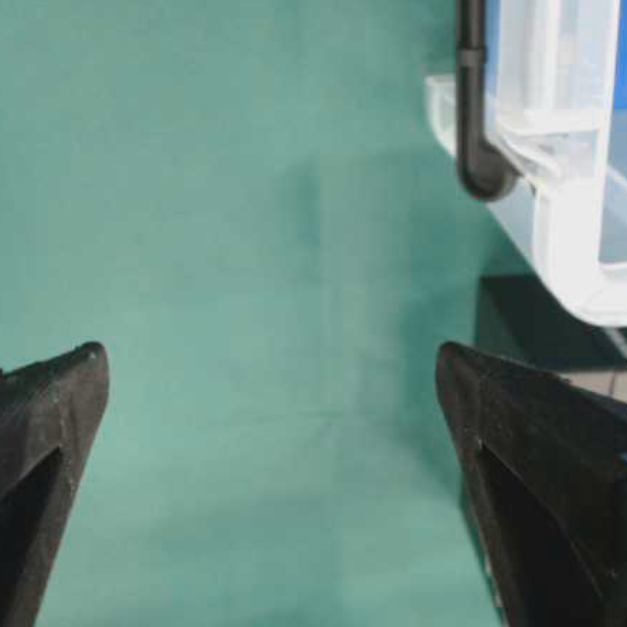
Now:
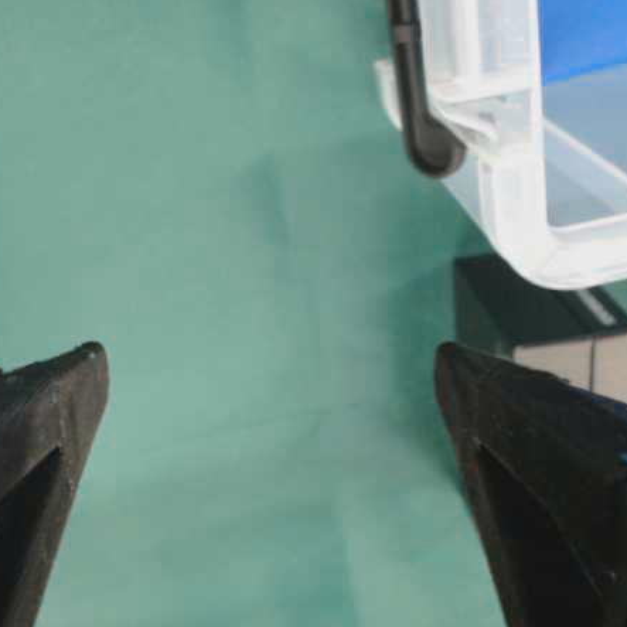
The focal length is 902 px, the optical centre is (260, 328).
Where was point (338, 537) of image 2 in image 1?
[336, 538]
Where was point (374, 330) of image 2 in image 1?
[394, 340]
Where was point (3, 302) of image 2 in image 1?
[32, 278]
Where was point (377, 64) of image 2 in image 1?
[428, 79]
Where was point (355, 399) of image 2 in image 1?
[368, 406]
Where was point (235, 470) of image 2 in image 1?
[242, 464]
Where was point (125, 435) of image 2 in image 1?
[138, 420]
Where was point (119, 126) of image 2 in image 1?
[166, 116]
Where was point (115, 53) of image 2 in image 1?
[170, 43]
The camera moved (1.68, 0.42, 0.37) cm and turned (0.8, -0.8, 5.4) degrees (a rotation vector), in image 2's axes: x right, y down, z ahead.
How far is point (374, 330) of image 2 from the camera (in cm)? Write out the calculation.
Match in image 1: (394, 340)
Lens distortion: small
With the camera's turn undone = (394, 340) rotated by (-0.8, 0.8, -5.4) degrees = (408, 339)
Disparity in x = 408 - 374 = 34 px
Pixels from centre = 408 - 260 = 148 px
Depth = (focal length * move right - pixels from centre * move ahead) / disparity = (902 * 1.68 - 148 * 0.37) / 34 = (1515.36 - 54.76) / 34 = 1460.6 / 34 = 43.0 cm
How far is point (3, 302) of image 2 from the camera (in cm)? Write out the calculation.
Match in image 1: (32, 278)
Lens distortion: small
With the camera's turn undone = (32, 278) rotated by (-0.8, 0.8, -5.4) degrees = (42, 312)
Disparity in x = 42 - 3 = 39 px
Pixels from centre = 42 - 260 = -218 px
Depth = (focal length * move right - pixels from centre * move ahead) / disparity = (902 * 1.68 - (-218) * 0.37) / 39 = (1515.36 - (-80.66)) / 39 = 1596.02 / 39 = 40.9 cm
